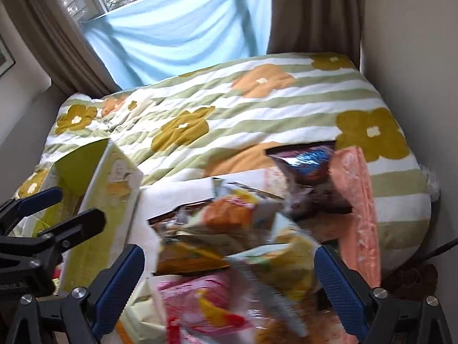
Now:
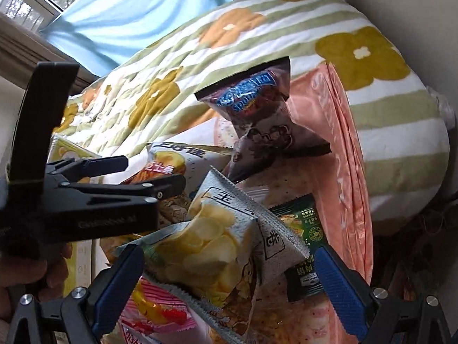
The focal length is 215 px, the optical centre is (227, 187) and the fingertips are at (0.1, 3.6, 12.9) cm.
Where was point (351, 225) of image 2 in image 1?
[367, 258]
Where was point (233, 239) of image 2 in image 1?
[312, 257]
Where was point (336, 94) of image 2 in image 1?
[361, 173]
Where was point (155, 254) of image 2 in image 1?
[265, 263]
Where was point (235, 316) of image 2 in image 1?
[303, 308]
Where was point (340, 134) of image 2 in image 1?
[363, 201]
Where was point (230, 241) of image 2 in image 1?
[311, 258]
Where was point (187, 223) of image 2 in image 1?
[285, 245]
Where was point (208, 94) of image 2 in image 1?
[276, 153]
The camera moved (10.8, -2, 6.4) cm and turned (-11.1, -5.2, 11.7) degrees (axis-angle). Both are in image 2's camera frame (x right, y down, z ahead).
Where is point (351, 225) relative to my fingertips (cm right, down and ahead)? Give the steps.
Same point in image 1: (367, 258)
Lens distortion: too large to triangulate
Depth by eye: about 14.3 cm
Right of the camera: about 9.6 cm
Down from the camera: about 3.0 cm
From the fingertips = (right, down, depth) - fingertips = (9.6, 3.0, 14.3) - (0.1, 3.6, 12.9) = (9.5, -0.6, 1.4) cm
Between the fingers? no
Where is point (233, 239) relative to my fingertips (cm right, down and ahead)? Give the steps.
Same point in image 1: (312, 257)
Lens distortion: too large to triangulate
Depth by eye: about 13.1 cm
Right of the camera = (x - centre x) * depth / focal length = (233 - 227) * 13.1 / 215 = 0.4 cm
Down from the camera = (y - centre y) * depth / focal length = (239 - 187) * 13.1 / 215 = 3.2 cm
From the fingertips = (right, down, depth) - fingertips = (0.4, 3.2, 13.1) - (0.1, 3.6, 12.9) = (0.3, -0.4, 0.2) cm
Between the fingers? yes
